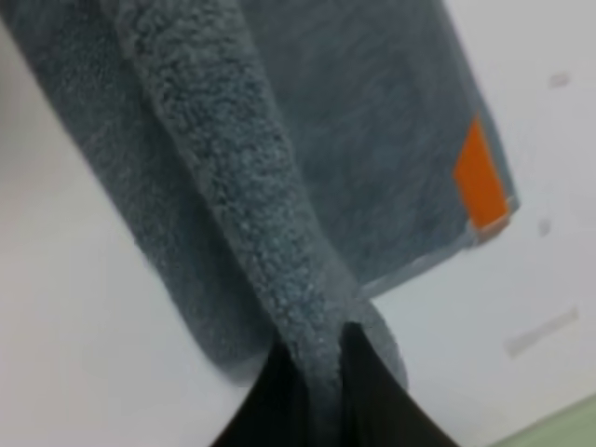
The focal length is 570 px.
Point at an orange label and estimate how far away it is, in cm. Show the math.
Position in the image: (482, 185)
Endpoints: (464, 142), (493, 224)
Apparent span = √((493 - 464)² + (224 - 142)²) = 87 px
Real span ≈ 4.2 cm
Distance = focal length × real span / apparent span = 570 × 4.2 / 87 = 27.5 cm
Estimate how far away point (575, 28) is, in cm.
25.5
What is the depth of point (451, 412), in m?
0.285
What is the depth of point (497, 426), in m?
0.289
